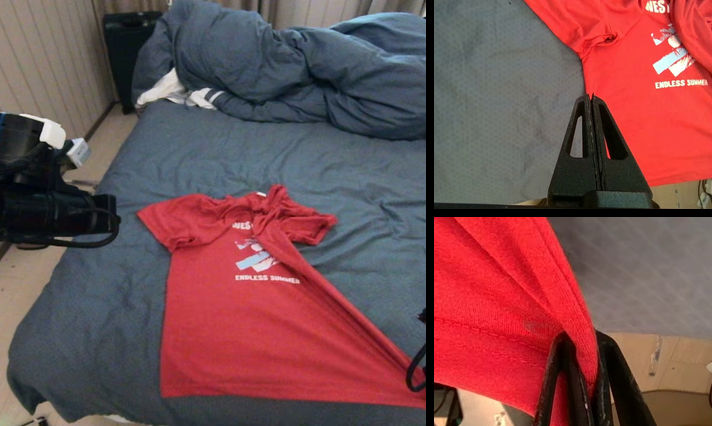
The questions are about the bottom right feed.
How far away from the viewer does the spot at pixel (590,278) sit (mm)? Estimated at 134 millimetres.
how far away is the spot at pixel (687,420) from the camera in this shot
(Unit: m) 1.045 metres, roughly.
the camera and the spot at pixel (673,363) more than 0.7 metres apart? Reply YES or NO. YES.
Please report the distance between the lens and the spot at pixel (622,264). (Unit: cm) The spot at pixel (622,264) sits about 12.6 centimetres away.
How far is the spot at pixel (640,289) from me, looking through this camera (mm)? 137 millimetres or so.
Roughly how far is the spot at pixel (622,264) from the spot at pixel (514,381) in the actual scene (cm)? Around 5.8 centimetres, point to point.
